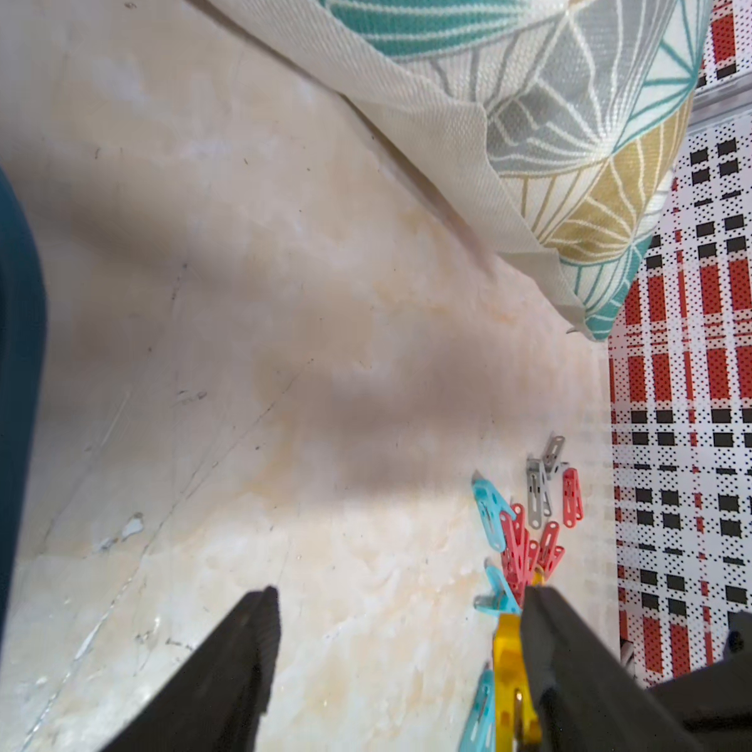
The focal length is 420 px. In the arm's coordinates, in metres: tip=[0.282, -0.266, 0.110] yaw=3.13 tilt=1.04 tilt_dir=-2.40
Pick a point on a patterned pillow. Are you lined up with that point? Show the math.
Patterned pillow: pixel (532, 100)
Where the gripper would land if it went straight down: (191, 547)
Gap right in the image ≈ 0.055 m
Gap up in the image ≈ 0.149 m
Image right, in the arm's axes = (cos(yaw), sin(yaw)) = (cos(3.13), sin(3.13)) = (-1.000, 0.012)
Image up, in the arm's axes = (-sin(yaw), cos(yaw)) = (-0.012, -1.000)
Move = gap right × image right + gap up × image up = 0.055 × (-1.000, 0.012) + 0.149 × (-0.012, -1.000) = (-0.057, -0.148) m
Goal = tip + move = (0.282, -0.266) + (-0.057, -0.148) = (0.225, -0.414) m
Distance to move = √((-0.057)² + (-0.148)²) = 0.159 m
Lined up (within 0.02 m)? 0.159 ≥ 0.02, so no
